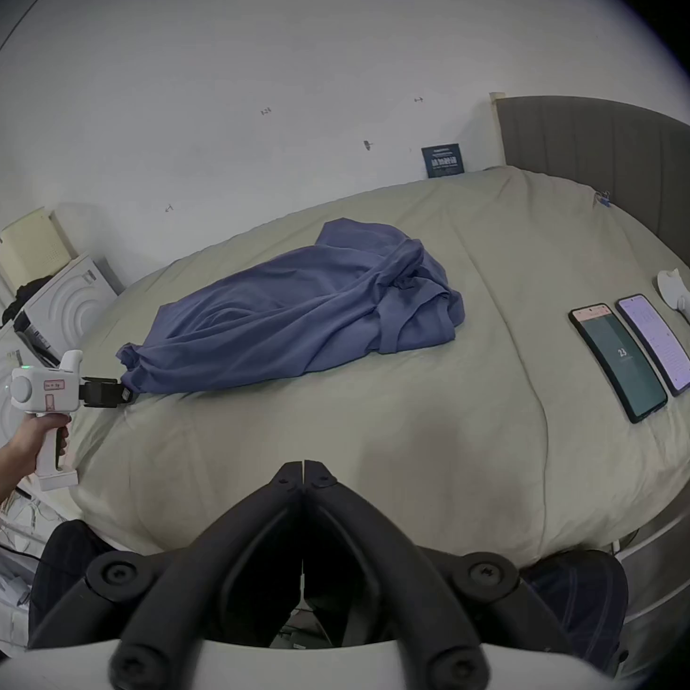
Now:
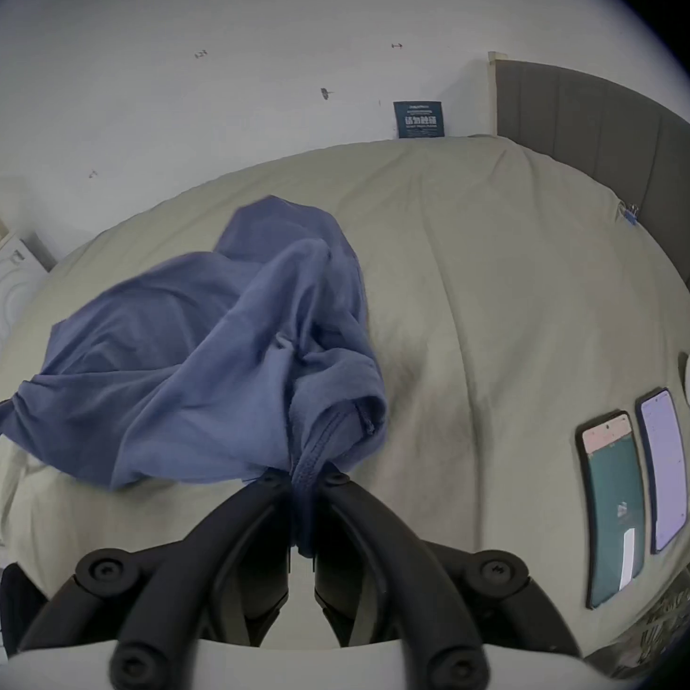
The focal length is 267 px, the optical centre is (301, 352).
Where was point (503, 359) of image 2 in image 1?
[510, 284]
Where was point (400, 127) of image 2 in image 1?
[429, 169]
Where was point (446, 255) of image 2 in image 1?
[469, 242]
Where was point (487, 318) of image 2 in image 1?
[498, 268]
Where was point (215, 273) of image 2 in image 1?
[326, 258]
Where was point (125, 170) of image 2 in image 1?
[200, 208]
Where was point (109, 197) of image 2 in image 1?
[184, 231]
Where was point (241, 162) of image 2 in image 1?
[302, 203]
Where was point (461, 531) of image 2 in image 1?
[510, 359]
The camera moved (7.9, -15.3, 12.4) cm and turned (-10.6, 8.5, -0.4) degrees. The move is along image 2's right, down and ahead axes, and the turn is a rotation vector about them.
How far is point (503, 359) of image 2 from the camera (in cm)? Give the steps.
Same point in image 1: (510, 284)
Lens distortion: too large to triangulate
Depth by eye ≈ 18.1 cm
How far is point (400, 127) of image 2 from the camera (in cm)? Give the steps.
Same point in image 1: (429, 169)
Lens distortion: too large to triangulate
Depth by eye ≈ 66.5 cm
